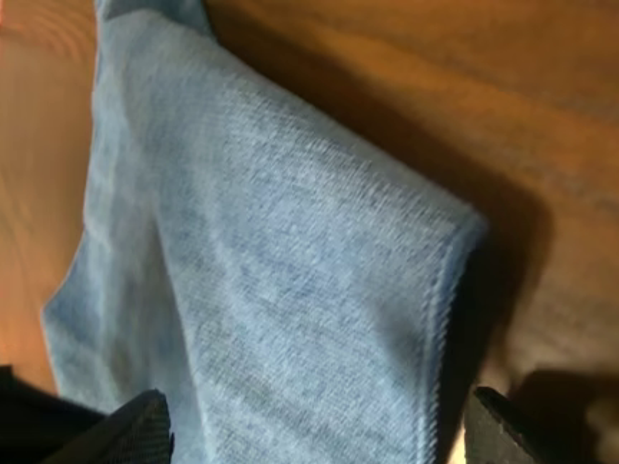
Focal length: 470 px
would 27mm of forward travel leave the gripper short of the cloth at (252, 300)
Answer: yes
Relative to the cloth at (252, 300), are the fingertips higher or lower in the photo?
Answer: lower
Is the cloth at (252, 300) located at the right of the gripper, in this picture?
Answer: no
